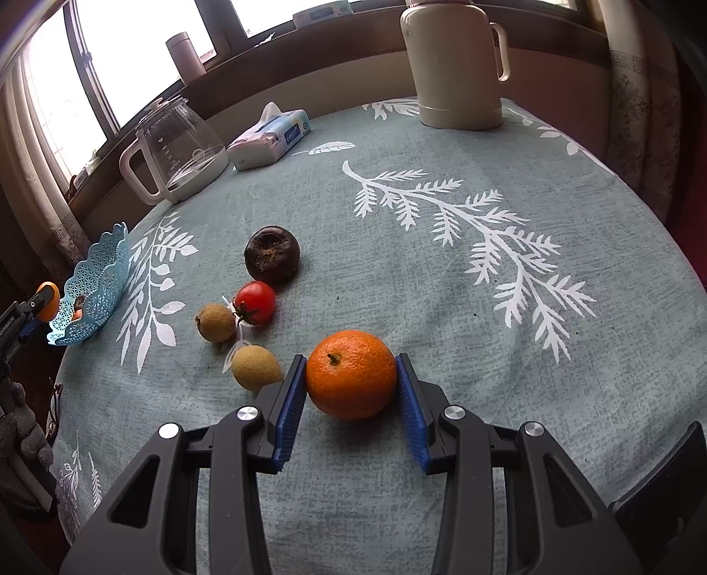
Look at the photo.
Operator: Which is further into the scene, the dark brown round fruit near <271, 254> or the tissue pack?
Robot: tissue pack
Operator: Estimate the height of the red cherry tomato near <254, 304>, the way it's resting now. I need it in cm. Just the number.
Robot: 2.1
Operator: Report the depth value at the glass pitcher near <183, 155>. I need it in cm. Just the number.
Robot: 38.9
